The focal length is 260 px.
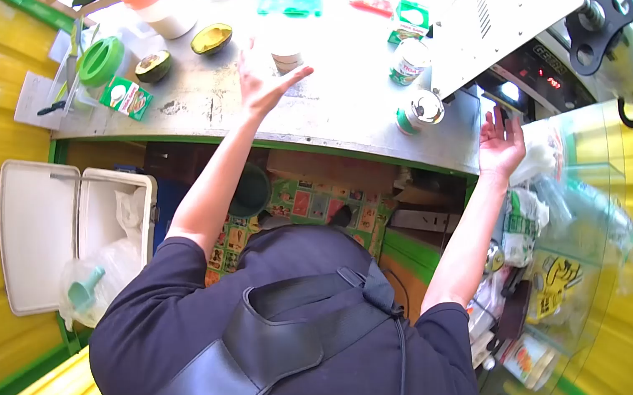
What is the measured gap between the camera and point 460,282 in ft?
1.18

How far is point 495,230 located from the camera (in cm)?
55.6

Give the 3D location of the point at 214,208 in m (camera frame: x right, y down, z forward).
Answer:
(-0.160, 0.016, 0.381)

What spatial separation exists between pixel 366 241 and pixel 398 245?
0.30 m

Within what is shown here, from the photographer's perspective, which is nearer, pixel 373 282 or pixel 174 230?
pixel 373 282

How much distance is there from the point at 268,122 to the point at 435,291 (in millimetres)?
465

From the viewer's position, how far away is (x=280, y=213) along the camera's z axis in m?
1.42

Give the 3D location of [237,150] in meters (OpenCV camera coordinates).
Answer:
(-0.125, -0.077, 0.394)

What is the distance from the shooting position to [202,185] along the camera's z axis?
381 millimetres

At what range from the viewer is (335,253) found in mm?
387

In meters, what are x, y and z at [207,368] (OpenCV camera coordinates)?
(-0.080, 0.127, 0.147)

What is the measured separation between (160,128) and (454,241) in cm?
67.0

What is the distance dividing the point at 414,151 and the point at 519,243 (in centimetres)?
35.9

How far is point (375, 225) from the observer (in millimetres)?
1427

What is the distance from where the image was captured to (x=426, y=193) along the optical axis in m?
1.17

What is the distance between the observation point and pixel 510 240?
507mm

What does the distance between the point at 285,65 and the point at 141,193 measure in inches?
23.13

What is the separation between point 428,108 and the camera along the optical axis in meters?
0.44

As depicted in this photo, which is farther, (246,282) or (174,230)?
(174,230)

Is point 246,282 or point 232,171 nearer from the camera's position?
point 246,282

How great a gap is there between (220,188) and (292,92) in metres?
0.28
